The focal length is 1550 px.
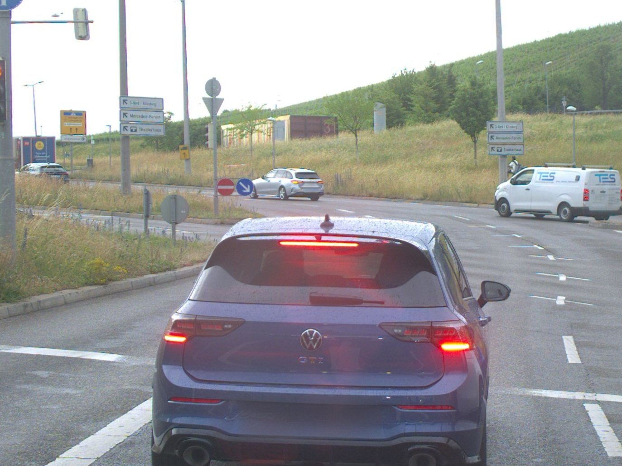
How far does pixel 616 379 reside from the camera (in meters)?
14.1

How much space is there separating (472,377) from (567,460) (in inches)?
83.0

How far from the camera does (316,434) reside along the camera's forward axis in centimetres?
750

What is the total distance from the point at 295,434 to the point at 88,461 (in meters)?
2.02

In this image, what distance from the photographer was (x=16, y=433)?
33.5 feet

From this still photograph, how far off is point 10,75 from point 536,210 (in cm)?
3612

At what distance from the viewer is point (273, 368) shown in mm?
7544

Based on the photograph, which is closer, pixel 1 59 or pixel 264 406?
pixel 264 406

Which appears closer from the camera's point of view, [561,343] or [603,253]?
[561,343]

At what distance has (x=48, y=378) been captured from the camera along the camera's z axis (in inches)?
509

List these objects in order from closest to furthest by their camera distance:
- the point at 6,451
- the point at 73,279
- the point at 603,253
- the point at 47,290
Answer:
1. the point at 6,451
2. the point at 47,290
3. the point at 73,279
4. the point at 603,253

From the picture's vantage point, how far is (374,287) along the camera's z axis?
7.53 m

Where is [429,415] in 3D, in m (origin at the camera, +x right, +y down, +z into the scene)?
(0.57, 0.87, 7.42)

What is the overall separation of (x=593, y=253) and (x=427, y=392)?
28.2m

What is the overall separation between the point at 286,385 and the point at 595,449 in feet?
10.5

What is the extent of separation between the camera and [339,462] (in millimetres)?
7479

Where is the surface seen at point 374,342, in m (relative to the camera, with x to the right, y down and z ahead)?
(0.31, 0.53, 7.48)

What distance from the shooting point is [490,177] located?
2934 inches

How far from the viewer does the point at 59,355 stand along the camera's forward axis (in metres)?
14.9

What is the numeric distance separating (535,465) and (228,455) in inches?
105

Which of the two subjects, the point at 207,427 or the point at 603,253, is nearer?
the point at 207,427

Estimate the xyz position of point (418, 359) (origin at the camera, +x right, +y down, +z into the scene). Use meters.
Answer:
(0.52, 0.61, 7.47)

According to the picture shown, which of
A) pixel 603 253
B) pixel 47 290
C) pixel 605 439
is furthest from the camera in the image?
pixel 603 253
